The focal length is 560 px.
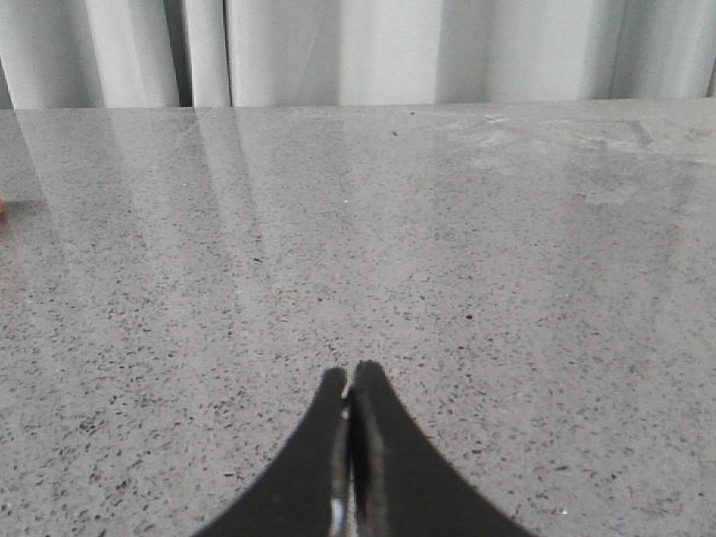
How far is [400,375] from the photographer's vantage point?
9.33 inches

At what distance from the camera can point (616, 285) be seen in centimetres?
29.4

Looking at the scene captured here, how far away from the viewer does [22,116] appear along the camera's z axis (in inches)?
24.23

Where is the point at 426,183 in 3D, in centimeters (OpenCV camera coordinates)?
(5.2, -6.4, 42.5)

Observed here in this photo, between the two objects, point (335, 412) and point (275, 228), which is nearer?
point (335, 412)

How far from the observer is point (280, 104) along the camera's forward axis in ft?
2.104

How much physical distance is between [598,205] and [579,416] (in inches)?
8.25

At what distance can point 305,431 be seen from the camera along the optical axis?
0.087 m

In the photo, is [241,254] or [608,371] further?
[241,254]

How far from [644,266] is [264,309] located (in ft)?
0.670

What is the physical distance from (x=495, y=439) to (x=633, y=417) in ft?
0.175

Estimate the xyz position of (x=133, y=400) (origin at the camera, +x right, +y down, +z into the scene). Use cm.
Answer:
(-8.9, 5.2, 22.7)

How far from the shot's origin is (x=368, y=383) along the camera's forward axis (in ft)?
0.339

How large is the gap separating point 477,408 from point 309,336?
3.25 inches

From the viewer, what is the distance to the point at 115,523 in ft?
0.590

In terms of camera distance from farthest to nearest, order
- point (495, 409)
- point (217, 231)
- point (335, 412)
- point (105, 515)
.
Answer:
point (217, 231) → point (495, 409) → point (105, 515) → point (335, 412)

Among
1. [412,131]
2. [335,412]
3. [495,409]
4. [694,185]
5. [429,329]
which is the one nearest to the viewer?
[335,412]

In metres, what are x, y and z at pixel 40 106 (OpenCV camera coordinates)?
(-0.366, -0.187, 0.650)

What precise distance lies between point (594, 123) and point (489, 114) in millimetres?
102

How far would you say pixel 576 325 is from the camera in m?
0.265

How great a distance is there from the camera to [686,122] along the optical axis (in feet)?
1.777

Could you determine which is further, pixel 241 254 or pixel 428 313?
pixel 241 254

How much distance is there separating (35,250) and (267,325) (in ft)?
0.563
